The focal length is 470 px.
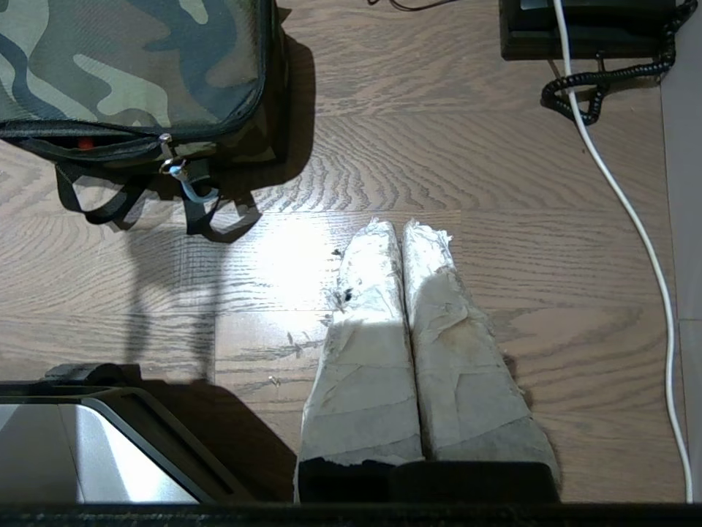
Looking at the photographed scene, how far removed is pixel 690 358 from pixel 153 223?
70.3 cm

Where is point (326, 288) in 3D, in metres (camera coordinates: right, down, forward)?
(-0.032, 0.033, 0.614)

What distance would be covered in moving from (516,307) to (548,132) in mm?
236

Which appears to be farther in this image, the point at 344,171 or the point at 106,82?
the point at 344,171

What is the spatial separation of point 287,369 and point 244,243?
0.575 feet

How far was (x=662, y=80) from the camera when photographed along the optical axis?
60.6 centimetres

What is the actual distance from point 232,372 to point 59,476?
0.243m

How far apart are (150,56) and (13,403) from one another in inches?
13.59

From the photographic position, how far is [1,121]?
1.535 ft

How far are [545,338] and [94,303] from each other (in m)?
0.590

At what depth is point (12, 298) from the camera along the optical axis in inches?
25.03

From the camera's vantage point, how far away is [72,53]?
0.470m

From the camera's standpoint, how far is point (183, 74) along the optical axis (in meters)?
0.477

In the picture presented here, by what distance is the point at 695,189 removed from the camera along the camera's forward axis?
21.49 inches

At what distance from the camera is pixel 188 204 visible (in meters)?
0.634

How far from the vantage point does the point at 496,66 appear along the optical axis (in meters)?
0.633

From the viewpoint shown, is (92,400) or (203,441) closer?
(92,400)

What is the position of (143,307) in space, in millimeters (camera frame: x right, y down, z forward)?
(-276, 59, 630)

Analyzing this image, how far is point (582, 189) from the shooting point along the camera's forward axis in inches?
23.73

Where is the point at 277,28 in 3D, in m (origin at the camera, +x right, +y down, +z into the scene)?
(-0.080, -0.256, 0.513)

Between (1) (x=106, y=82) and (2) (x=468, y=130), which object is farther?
(2) (x=468, y=130)
